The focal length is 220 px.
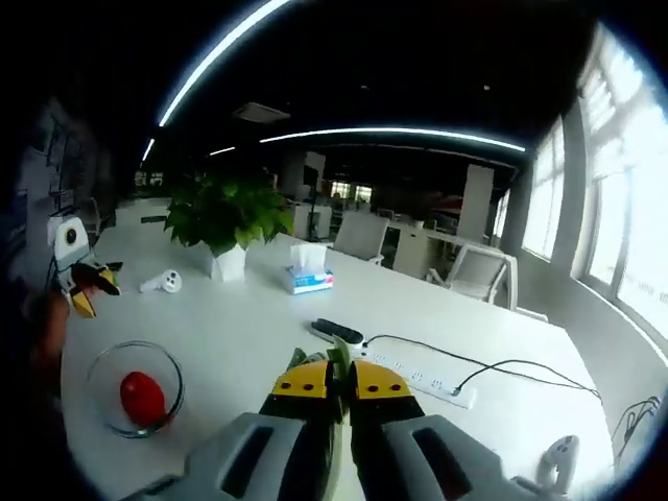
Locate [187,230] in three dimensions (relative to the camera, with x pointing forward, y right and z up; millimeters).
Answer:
(472, -417, 72)

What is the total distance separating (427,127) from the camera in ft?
10.951

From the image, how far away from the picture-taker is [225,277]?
605 mm

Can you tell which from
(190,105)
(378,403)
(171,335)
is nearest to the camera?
(378,403)

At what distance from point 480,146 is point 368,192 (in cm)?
309.1

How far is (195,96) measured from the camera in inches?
99.79

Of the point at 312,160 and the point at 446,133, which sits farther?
the point at 312,160

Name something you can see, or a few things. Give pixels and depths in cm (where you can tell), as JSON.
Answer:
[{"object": "table", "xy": [239, 323], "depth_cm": 43.4}, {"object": "potted plant", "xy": [223, 214], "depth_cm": 49.7}, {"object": "container", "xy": [105, 365]}, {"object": "white power strip", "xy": [418, 377], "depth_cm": 36.1}, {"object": "tissue box", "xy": [309, 280], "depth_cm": 62.8}, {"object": "tomato", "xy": [142, 397]}]

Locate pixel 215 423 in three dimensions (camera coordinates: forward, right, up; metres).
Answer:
(0.193, -0.173, -0.222)

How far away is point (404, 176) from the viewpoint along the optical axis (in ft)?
17.424

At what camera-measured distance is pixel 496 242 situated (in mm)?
4399

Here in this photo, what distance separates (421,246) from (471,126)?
2.325m

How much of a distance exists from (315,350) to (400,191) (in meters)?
5.514

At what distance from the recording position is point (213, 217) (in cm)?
48.6

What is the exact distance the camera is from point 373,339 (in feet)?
1.502

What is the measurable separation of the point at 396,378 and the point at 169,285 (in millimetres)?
610

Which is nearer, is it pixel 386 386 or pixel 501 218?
pixel 386 386

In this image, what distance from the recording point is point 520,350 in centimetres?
44.1
